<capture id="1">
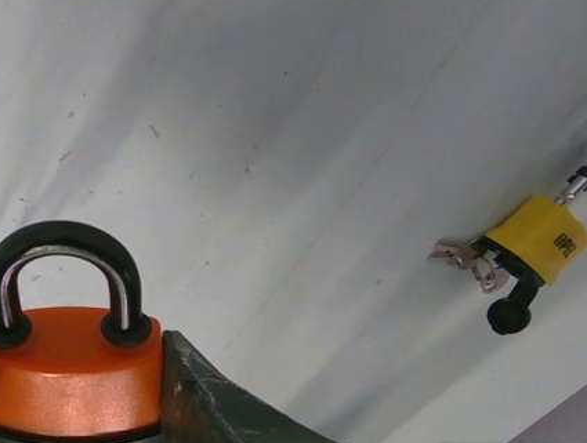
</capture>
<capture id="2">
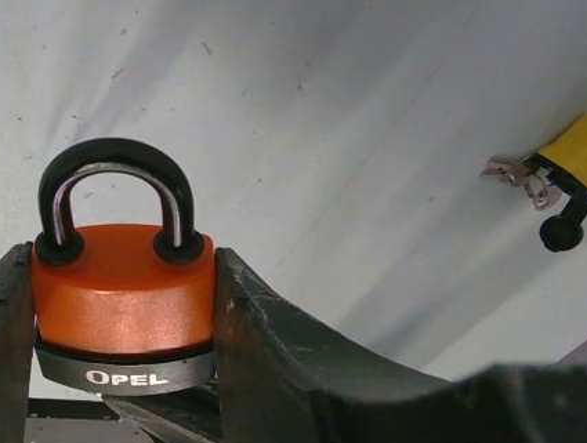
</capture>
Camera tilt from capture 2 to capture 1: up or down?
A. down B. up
B. up
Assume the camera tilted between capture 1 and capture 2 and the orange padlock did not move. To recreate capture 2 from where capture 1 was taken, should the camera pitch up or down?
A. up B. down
B. down
